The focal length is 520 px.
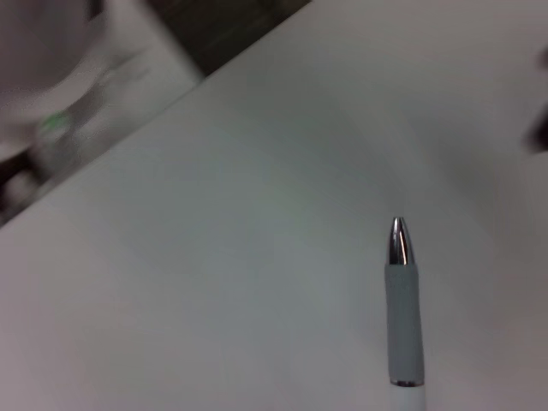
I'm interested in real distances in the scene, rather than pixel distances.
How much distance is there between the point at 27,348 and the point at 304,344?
0.138m

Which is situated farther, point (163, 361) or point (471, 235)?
point (471, 235)

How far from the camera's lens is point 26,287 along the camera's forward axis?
25.3 cm

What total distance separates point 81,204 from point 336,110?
15.9 cm

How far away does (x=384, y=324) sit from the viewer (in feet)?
0.988

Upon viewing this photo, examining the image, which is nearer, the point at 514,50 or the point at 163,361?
the point at 163,361

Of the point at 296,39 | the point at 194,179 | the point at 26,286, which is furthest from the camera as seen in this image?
the point at 296,39

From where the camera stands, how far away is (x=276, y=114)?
12.26 inches

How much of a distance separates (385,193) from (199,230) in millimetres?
117

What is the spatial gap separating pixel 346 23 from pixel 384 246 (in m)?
0.146

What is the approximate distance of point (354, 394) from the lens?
0.941 feet

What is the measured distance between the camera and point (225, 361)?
10.67 inches

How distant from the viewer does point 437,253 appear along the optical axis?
0.321 meters

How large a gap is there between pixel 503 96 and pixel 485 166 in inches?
2.17

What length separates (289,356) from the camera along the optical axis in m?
0.281

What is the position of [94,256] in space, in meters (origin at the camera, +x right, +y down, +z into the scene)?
(-0.094, 0.025, 0.265)

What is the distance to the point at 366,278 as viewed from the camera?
30.4cm

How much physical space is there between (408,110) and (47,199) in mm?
222

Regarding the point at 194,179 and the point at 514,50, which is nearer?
the point at 194,179

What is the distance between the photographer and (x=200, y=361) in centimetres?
26.7

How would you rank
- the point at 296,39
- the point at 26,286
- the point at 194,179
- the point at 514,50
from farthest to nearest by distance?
the point at 514,50
the point at 296,39
the point at 194,179
the point at 26,286

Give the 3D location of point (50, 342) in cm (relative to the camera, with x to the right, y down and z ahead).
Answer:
(-11.0, 6.5, 25.0)

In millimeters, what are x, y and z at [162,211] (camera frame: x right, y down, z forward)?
(-63, 2, 280)
